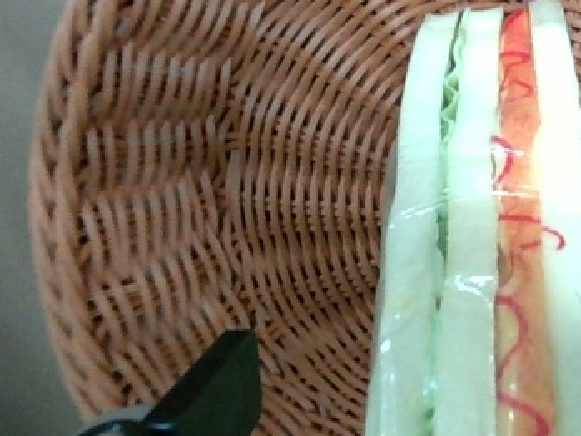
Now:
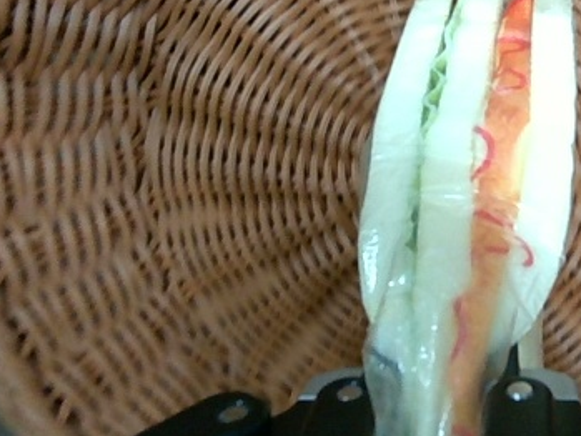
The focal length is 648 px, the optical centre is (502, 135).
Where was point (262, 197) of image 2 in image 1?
[345, 234]
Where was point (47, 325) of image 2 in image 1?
[148, 376]
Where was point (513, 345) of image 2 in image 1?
moved
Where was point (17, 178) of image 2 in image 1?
[112, 231]
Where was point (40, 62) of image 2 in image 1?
[128, 114]
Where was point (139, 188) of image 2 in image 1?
[221, 231]
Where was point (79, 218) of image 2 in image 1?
[169, 266]
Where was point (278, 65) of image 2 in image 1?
[355, 101]
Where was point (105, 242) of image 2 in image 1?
[194, 287]
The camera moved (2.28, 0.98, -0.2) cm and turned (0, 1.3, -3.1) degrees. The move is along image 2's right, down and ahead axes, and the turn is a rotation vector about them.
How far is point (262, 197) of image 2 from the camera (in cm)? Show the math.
Match in image 1: (345, 234)
Lens distortion: small
With the camera's turn undone = (345, 234) rotated by (0, -1.3, 3.1) degrees = (324, 225)
Disparity in x = 324 - 262 = 62 px
Pixels from centre = 324 - 502 = -178 px
Depth = (focal length * move right - pixels from centre * move ahead) / disparity = (648 * 2.28 - (-178) * (-0.2)) / 62 = (1477.44 - 35.6) / 62 = 1441.84 / 62 = 23.3 cm
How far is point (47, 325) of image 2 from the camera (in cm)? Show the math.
Match in image 1: (148, 376)
Lens distortion: small
With the camera's turn undone = (148, 376) rotated by (0, -1.3, 3.1) degrees = (116, 359)
Disparity in x = 116 - 47 = 69 px
Pixels from centre = 116 - 502 = -386 px
Depth = (focal length * move right - pixels from centre * move ahead) / disparity = (648 * 2.28 - (-386) * (-0.2)) / 69 = (1477.44 - 77.2) / 69 = 1400.24 / 69 = 20.3 cm
